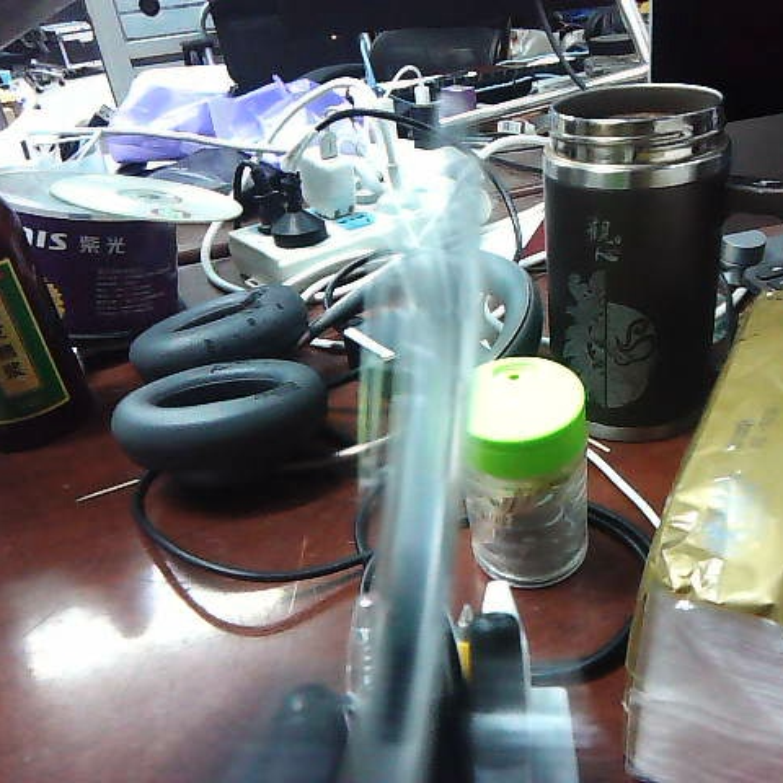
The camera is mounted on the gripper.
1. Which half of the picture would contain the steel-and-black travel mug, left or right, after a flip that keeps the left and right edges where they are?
right
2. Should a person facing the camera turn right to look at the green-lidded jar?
no
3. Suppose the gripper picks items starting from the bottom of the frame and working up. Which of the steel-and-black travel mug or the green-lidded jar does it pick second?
the steel-and-black travel mug
